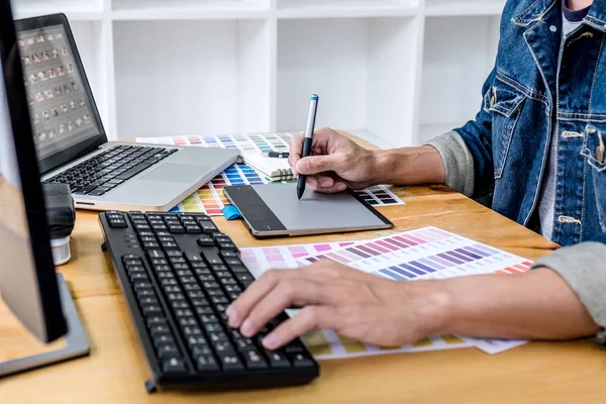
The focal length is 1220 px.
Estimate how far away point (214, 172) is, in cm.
178.0
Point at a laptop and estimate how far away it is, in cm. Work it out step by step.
Pixel: (88, 137)
Opposite edges: (17, 38), (173, 206)
Apparent size = √((173 - 17)² + (206 - 38)²) = 229 px
Actual size ≈ 32.7 cm
Depth = focal length · actual size / apparent size = 1220 · 32.7 / 229 = 174.2 cm
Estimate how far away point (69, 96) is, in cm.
177.3
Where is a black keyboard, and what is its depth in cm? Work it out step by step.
Pixel: (194, 305)
Opposite edges: (115, 212), (263, 386)
Apparent size = √((263 - 115)² + (386 - 212)²) = 228 px
Actual size ≈ 24.3 cm
Depth = focal length · actual size / apparent size = 1220 · 24.3 / 228 = 130.0 cm
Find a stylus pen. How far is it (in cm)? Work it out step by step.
Pixel: (308, 140)
Opposite edges: (299, 199), (315, 94)
Apparent size = √((315 - 299)² + (199 - 94)²) = 106 px
Actual size ≈ 14.9 cm
Depth = focal length · actual size / apparent size = 1220 · 14.9 / 106 = 171.5 cm
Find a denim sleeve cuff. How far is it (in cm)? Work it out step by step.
Pixel: (456, 162)
Opposite edges: (444, 134), (470, 195)
Apparent size = √((470 - 444)² + (195 - 134)²) = 66 px
Actual size ≈ 10.0 cm
Depth = focal length · actual size / apparent size = 1220 · 10.0 / 66 = 184.8 cm
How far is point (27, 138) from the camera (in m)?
1.098
